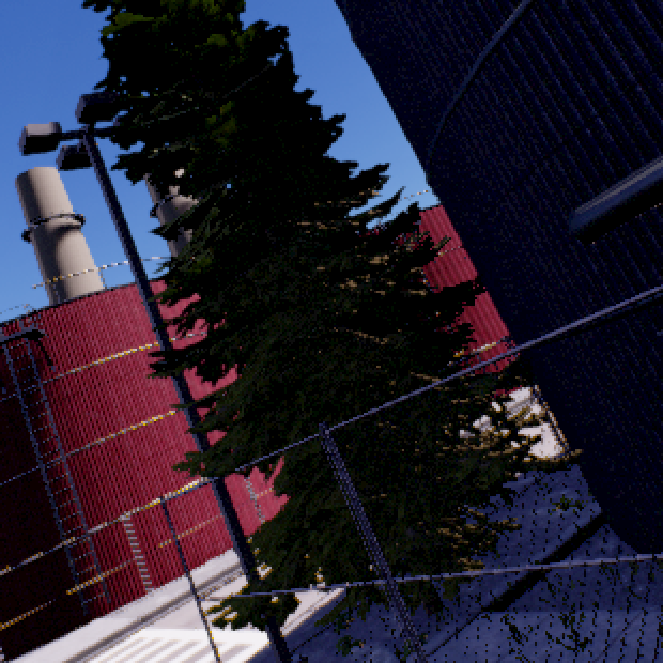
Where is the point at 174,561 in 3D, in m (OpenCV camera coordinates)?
(-6.31, 8.77, 29.04)

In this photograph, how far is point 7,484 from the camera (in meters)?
28.4

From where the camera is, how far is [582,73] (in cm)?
630

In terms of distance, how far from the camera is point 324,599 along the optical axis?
51.0ft

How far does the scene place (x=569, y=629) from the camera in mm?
8175

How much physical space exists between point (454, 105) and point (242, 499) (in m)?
25.9

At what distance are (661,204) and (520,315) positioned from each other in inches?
142

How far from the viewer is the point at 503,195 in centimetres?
830

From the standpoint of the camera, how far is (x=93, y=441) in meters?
28.9

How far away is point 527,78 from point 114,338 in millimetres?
26255

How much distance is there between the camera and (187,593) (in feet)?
76.8

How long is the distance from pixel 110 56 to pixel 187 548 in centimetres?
2184

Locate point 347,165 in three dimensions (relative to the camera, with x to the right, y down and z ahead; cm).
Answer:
(28, -299, 1180)

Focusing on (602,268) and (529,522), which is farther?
(529,522)

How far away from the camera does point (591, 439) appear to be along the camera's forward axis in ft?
30.6

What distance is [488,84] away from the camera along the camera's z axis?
24.7 ft

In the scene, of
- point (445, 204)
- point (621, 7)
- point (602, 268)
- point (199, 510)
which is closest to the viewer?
point (621, 7)

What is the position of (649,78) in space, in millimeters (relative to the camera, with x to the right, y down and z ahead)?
(2758, -2226, 5742)

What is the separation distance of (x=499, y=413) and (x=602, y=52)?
234 inches

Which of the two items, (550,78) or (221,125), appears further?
(221,125)

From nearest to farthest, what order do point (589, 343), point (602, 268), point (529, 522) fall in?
point (602, 268)
point (589, 343)
point (529, 522)

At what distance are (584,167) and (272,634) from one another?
8715 mm

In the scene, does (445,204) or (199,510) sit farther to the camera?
(199,510)
